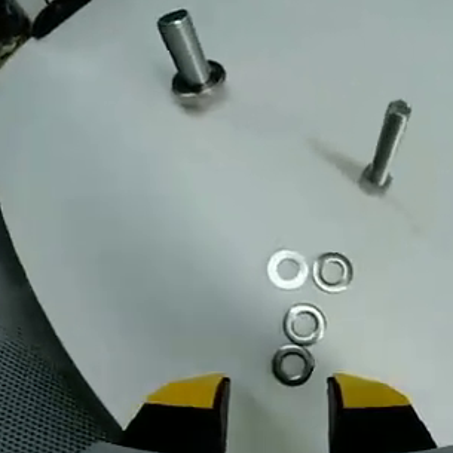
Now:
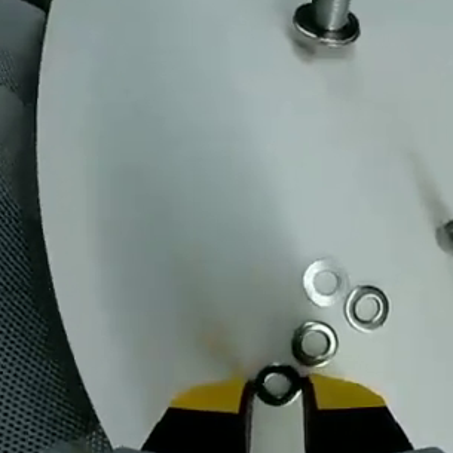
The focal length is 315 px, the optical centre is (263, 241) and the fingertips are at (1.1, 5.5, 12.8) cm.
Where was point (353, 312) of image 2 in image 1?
[323, 280]
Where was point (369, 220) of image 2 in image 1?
[297, 205]
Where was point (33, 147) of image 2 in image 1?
[24, 285]
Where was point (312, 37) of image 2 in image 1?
[193, 96]
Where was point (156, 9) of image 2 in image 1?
[70, 130]
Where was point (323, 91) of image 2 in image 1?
[217, 130]
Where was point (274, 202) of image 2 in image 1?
[216, 231]
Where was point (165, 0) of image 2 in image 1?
[73, 120]
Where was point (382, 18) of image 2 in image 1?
[241, 48]
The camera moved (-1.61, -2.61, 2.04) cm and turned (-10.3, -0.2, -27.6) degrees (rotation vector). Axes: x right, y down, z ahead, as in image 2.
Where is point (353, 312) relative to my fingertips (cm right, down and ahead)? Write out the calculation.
Same point in image 1: (323, 280)
Lens distortion: small
With the camera's turn undone = (323, 280) rotated by (10.3, 0.2, 27.6) degrees = (312, 249)
Parallax in y = 249 - 312 = -63 px
Pixels from centre = 249 - 241 = 8 px
Depth = (focal length * move down - pixels from centre * move ahead) / parallax = (315 * (-2.61) - 8 * 2.04) / (-63) = (-822.15 - 16.32) / (-63) = -838.47 / (-63) = 13.3 cm
Right of the camera ≈ 4.0 cm
Down from the camera ≈ 3.2 cm
From the fingertips = (right, down, depth) - fingertips = (4.0, 3.2, 13.3) - (1.1, 5.5, 12.8) = (2.9, -2.3, 0.5) cm
Between the fingers? no
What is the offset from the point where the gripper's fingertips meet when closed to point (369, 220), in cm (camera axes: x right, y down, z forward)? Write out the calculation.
Same point in image 1: (297, 205)
Lens distortion: small
With the camera's turn undone = (297, 205) rotated by (10.3, 0.2, 27.6) degrees = (326, 169)
Parallax in y = 169 - 220 = -51 px
Pixels from centre = 169 - 241 = -72 px
Depth = (focal length * move down - pixels from centre * move ahead) / parallax = (315 * (-2.61) - (-72) * 2.04) / (-51) = (-822.15 - (-146.88)) / (-51) = -675.27 / (-51) = 13.2 cm
Right of the camera ≈ 4.6 cm
Down from the camera ≈ -0.9 cm
From the fingertips = (right, down, depth) - fingertips = (4.6, -0.9, 13.2) - (1.1, 5.5, 12.8) = (3.5, -6.4, 0.4) cm
Between the fingers? no
